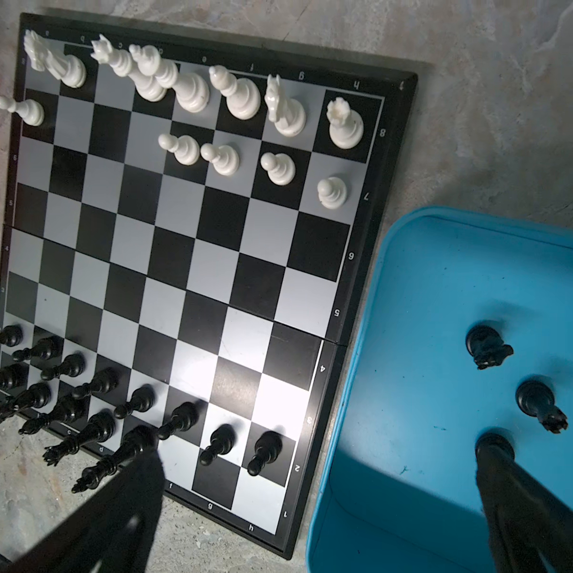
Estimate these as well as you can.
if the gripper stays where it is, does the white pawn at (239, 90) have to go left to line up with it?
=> No
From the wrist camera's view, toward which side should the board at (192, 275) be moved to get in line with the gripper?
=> right
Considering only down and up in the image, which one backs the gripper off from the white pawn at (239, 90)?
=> down
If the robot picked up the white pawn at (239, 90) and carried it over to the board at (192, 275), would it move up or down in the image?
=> down
